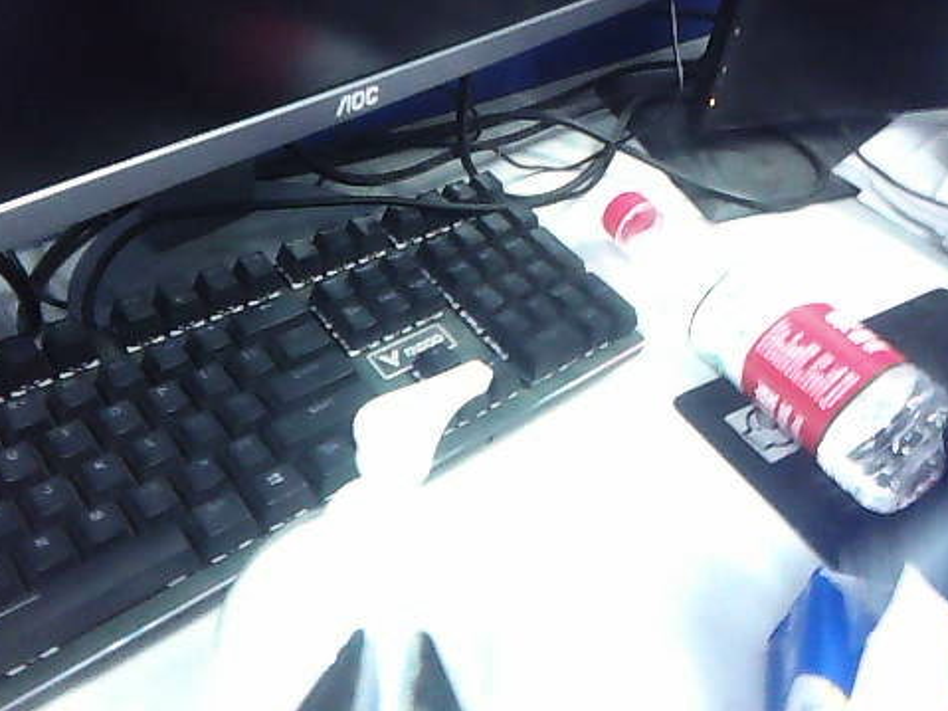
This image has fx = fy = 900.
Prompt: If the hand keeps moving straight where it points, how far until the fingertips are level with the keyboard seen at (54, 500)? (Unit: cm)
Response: 17.9 cm

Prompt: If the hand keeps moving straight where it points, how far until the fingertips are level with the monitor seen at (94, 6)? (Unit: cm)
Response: 21.4 cm

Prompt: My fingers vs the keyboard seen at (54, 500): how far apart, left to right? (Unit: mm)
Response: Left 144 mm

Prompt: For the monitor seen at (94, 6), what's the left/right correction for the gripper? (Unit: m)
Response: Left 0.109 m

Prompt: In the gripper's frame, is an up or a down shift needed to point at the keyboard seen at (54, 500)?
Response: Down

